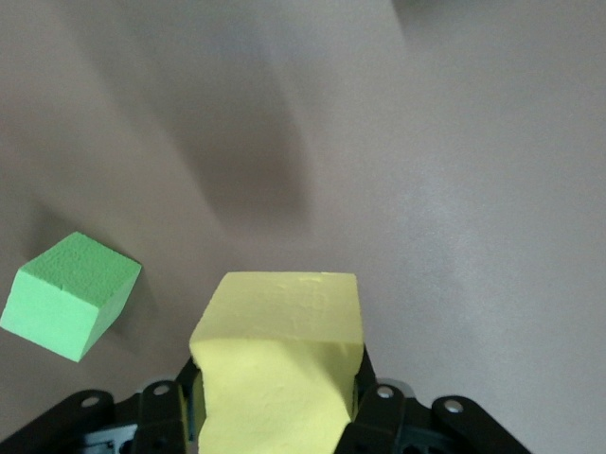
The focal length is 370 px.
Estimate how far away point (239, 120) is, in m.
0.248
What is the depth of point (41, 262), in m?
0.255
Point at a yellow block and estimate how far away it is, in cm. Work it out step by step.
Pixel: (276, 344)
Opposite edges: (197, 363), (359, 363)
Size in the image = 359 − 197 = 162 px
Physical size ≈ 5.7 cm
Depth = focal length × physical size ÷ size in the image = 370 × 5.7 ÷ 162 = 13.0 cm
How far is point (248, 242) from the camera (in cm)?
28.5
